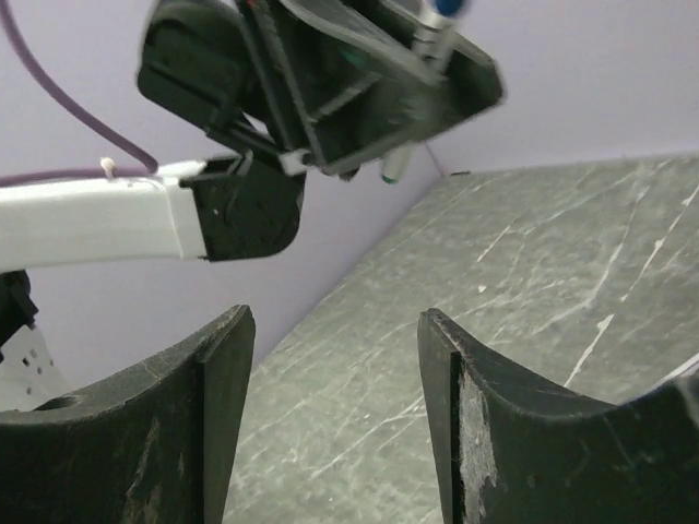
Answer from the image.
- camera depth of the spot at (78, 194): 12 inches
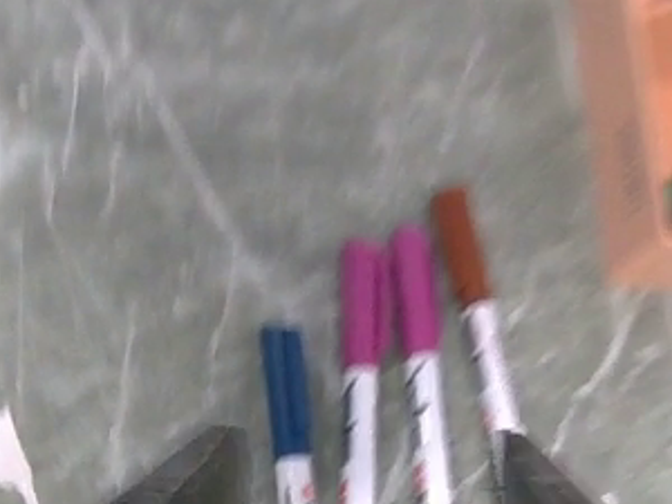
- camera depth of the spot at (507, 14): 14 inches
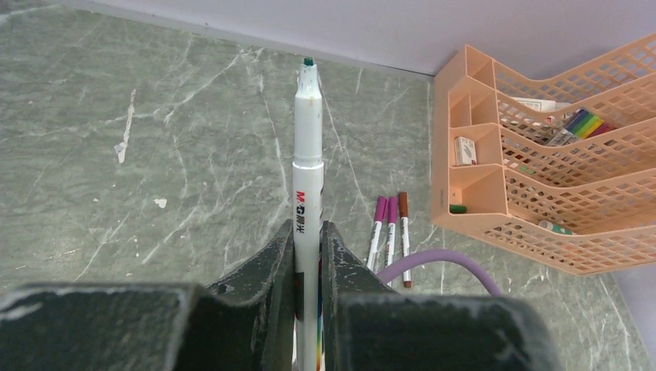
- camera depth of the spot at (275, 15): 20 inches
